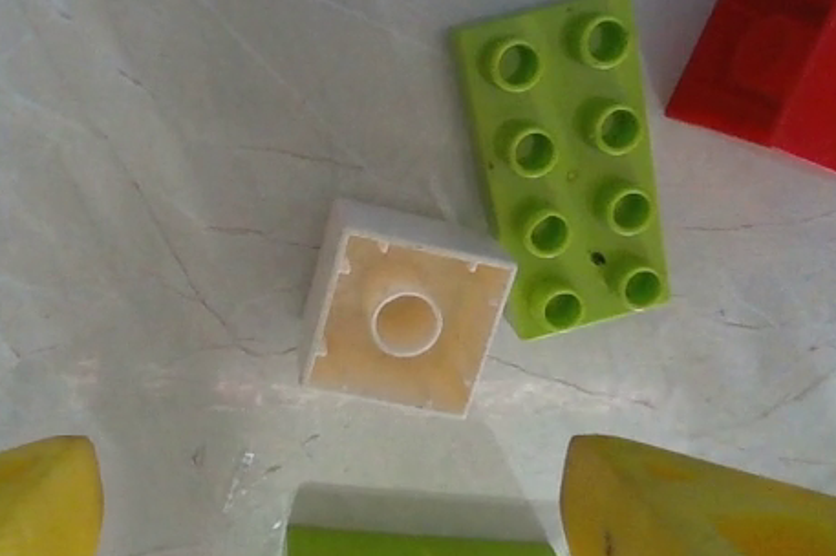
Q: If a robot used the red lego near x=803, y=64's position as its estimate of where the green lego near x=551, y=72 is, which way would that estimate be off in the image, left or right? Return JSON.
A: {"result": "right"}
Q: The arm must reach the green lego near x=551, y=72, starting from the red lego near x=803, y=64; which direction across the image is that, left or right? Return JSON.
A: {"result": "left"}
